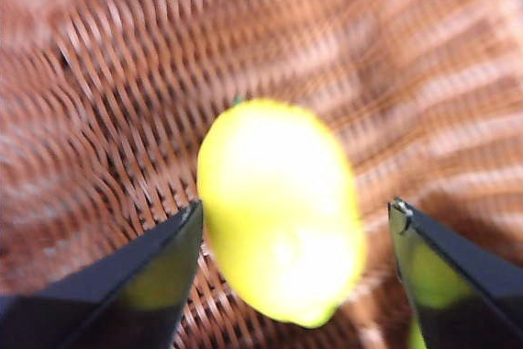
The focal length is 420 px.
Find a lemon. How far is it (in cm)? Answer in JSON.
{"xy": [280, 206], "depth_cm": 13.2}
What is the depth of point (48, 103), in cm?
17.7
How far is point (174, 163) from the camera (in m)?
0.181
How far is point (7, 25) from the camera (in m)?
0.166
